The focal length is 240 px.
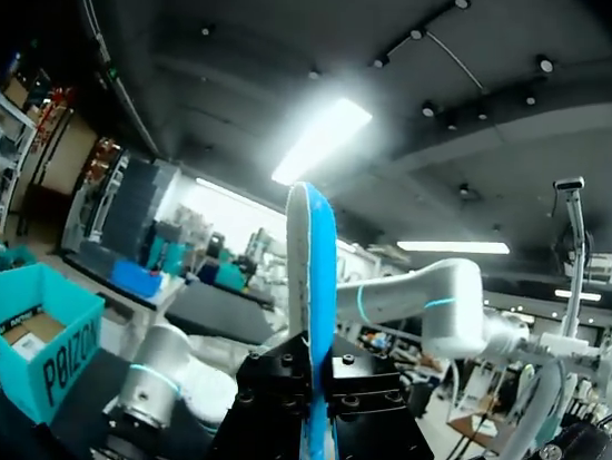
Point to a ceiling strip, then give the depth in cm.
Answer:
(322,140), 224.3 cm

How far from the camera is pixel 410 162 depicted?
7.629 feet

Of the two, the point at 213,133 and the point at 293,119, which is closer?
the point at 293,119

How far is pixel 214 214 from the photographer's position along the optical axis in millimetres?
4491

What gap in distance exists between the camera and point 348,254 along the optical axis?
185.51 inches

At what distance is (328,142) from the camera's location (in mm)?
2218

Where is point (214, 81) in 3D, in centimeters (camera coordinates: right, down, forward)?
(-117.1, -189.5, 239.1)

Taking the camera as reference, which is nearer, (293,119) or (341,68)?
(341,68)

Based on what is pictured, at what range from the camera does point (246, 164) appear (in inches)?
161.62

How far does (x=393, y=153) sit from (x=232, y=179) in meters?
3.231

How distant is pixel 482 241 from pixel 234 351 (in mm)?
4076

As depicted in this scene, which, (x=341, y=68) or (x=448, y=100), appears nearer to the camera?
(x=448, y=100)

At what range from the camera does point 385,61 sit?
60.34 inches

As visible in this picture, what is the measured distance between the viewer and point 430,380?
5.903ft

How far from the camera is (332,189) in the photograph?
361.4 centimetres

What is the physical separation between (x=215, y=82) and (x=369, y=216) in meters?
3.326

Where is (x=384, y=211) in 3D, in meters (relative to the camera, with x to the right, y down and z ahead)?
(1.303, -0.329, 3.776)

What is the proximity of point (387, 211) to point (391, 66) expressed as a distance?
8.266 feet
